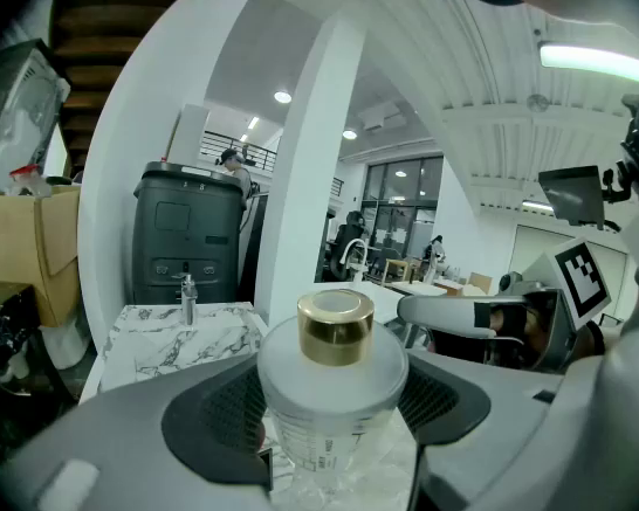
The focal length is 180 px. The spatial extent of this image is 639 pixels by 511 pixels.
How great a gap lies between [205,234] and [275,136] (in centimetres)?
604.2

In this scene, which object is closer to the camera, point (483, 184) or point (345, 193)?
point (483, 184)

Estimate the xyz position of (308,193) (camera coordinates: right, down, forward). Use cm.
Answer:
(-4.9, -26.5, 73.9)

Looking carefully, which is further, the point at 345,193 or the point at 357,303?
the point at 345,193

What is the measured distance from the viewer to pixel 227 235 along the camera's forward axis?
0.891m

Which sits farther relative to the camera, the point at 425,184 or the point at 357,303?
the point at 425,184

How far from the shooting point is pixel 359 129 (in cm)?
519.8

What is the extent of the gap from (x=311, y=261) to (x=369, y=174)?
7.456 metres

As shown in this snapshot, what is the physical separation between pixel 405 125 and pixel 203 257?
6.427 metres

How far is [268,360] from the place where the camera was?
0.214 feet

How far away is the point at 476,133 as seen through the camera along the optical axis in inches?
60.40

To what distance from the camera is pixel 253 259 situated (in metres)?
1.214

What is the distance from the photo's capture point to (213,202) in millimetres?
807

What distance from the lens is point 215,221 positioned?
32.79 inches

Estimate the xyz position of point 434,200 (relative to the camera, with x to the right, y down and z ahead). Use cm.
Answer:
(372.6, -187.1, 500.6)

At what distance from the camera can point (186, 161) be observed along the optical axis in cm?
142.8

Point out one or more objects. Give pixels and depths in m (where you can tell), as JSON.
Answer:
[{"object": "gold cap", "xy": [336, 326], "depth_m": 0.054}, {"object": "frosted clear bottle", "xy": [334, 381]}]

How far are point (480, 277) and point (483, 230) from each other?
4.293 feet
